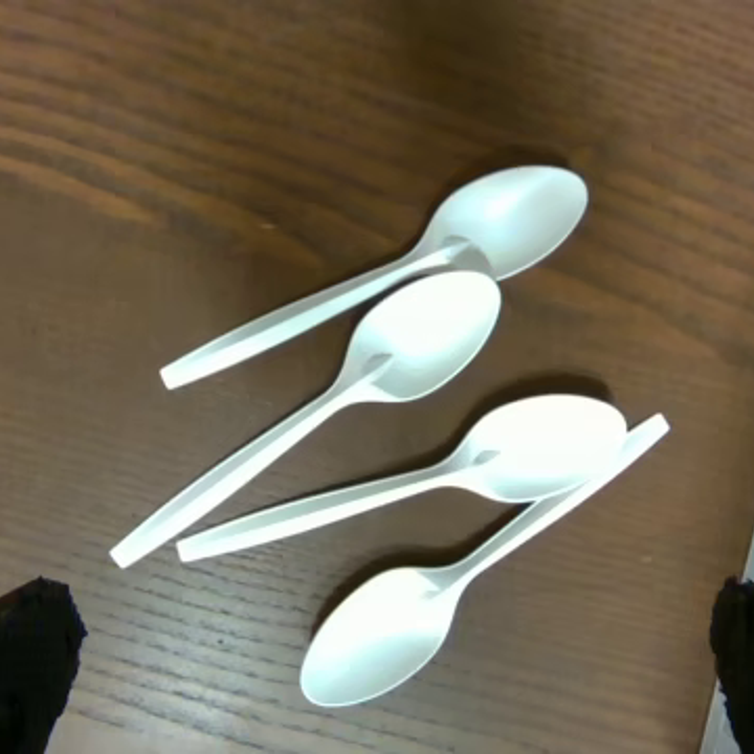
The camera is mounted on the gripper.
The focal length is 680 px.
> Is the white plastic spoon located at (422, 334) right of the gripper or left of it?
right
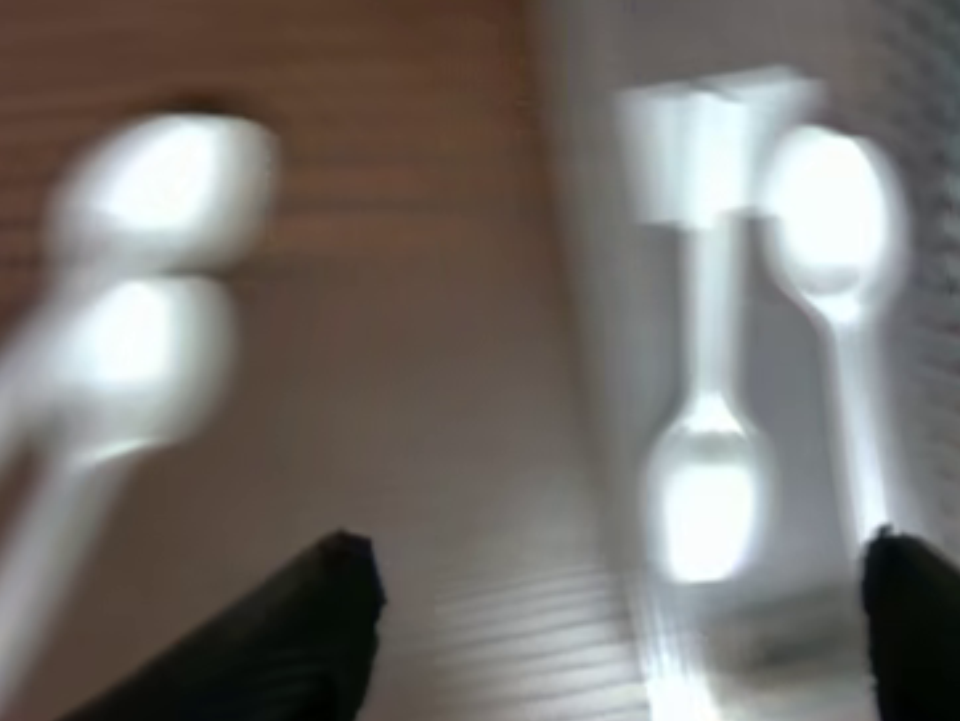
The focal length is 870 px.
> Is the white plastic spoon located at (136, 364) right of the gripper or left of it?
left
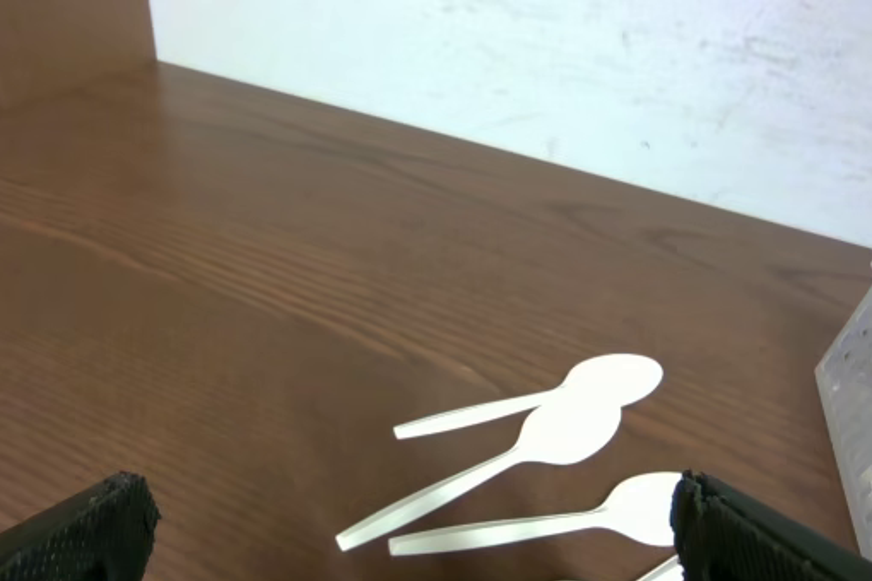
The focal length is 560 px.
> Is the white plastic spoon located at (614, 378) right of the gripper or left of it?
right
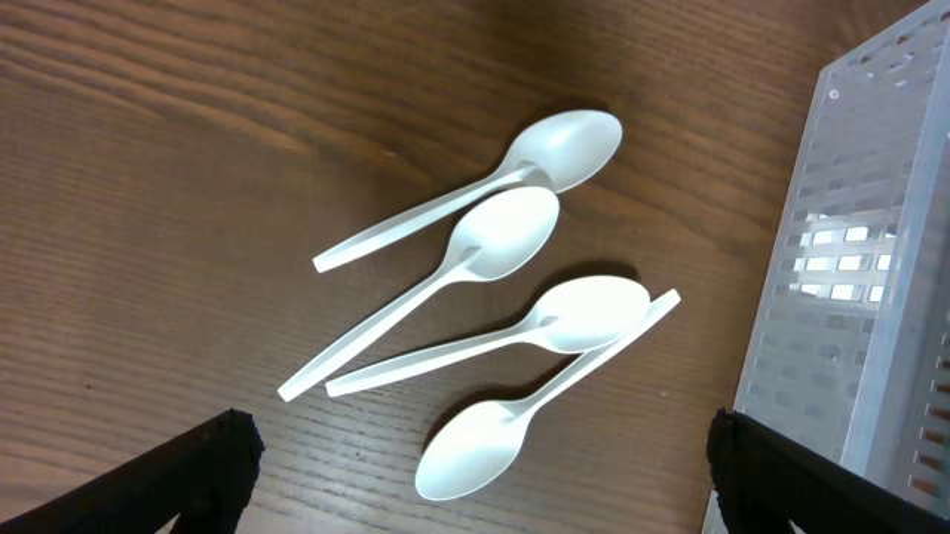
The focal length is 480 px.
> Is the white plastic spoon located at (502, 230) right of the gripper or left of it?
right
